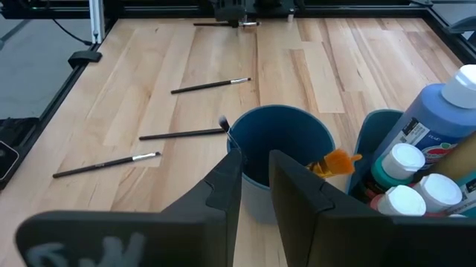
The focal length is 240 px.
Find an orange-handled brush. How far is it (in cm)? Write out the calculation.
Location: (335, 160)
Endpoints: (330, 153), (340, 174)
Apparent size = √((340 − 330)² + (174 − 153)²) = 23 px
True size ≈ 1.4 cm
Depth = focal length × true size ÷ apparent size = 240 × 1.4 ÷ 23 = 14.6 cm
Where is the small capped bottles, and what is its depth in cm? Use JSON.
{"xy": [405, 160], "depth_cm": 20.6}
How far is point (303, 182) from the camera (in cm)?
7.3
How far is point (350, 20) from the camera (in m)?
0.557
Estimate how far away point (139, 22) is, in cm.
56.4
